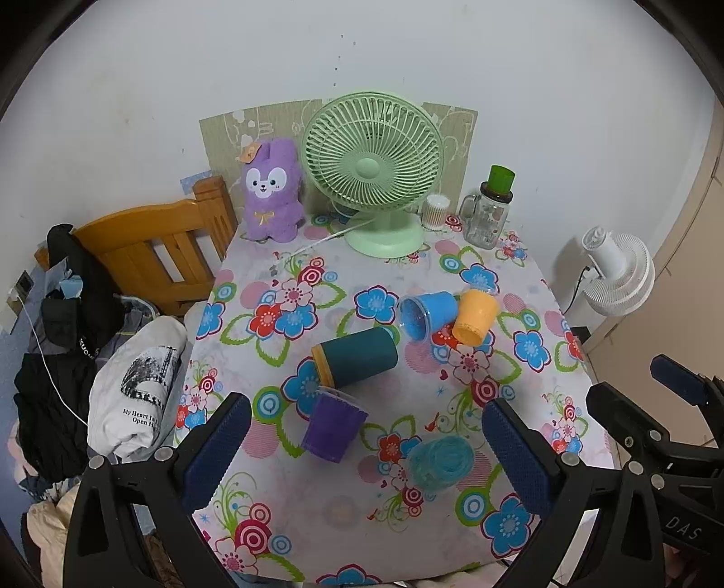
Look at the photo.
Check if the surface at x=274, y=458 is closer to camera than the surface at x=162, y=261.
Yes
Depth reading at the surface at x=579, y=199?
The depth of the surface at x=579, y=199 is 60.5 centimeters.
For the log: distance between the surface at x=274, y=458 and the surface at x=573, y=266?
The distance from the surface at x=274, y=458 to the surface at x=573, y=266 is 111.6 centimeters.
How far from the surface at x=579, y=199 is the surface at x=162, y=261?
The distance separating the surface at x=162, y=261 and the surface at x=579, y=199 is roughly 130.5 centimeters.
Depth estimate for the surface at x=573, y=266, please.
Looking through the camera, the surface at x=573, y=266 is about 82.9 centimeters away.
Please tell me the depth of the surface at x=295, y=449 as seen from the camera.
The surface at x=295, y=449 lies at roughly 33.3 centimeters from the camera.
